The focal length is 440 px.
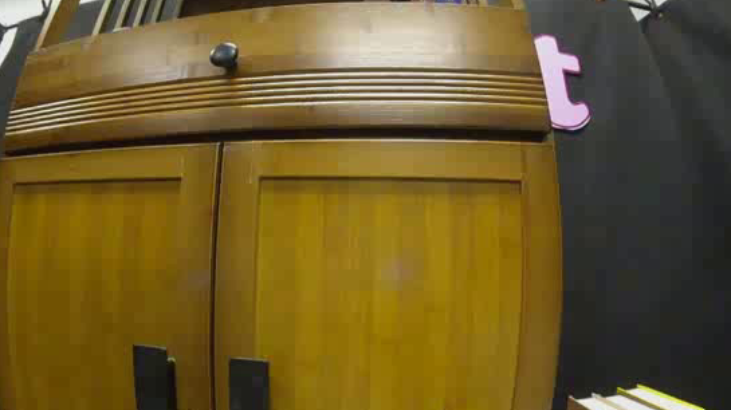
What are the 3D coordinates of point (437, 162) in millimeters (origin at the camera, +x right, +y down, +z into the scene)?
(57, -37, 330)

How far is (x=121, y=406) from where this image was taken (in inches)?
12.11

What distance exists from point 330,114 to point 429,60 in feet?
0.35

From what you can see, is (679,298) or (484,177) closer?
(484,177)

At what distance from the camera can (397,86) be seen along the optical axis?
1.156 feet

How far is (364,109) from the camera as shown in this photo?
0.35m

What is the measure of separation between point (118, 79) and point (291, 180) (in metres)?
0.23

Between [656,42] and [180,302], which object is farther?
[656,42]

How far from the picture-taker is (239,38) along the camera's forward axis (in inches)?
14.59

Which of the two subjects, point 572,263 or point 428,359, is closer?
point 428,359

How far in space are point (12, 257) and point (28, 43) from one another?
101.7cm

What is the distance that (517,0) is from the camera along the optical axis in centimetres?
40.1

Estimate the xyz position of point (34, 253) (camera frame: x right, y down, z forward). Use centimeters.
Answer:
(-33.2, 5.2, 33.5)

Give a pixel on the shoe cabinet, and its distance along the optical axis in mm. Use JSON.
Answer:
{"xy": [276, 323], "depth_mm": 315}

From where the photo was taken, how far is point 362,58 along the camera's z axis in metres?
0.36

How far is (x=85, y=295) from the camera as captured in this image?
329 mm

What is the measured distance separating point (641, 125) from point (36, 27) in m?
1.71

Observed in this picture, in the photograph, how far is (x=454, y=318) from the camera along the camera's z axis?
0.31m
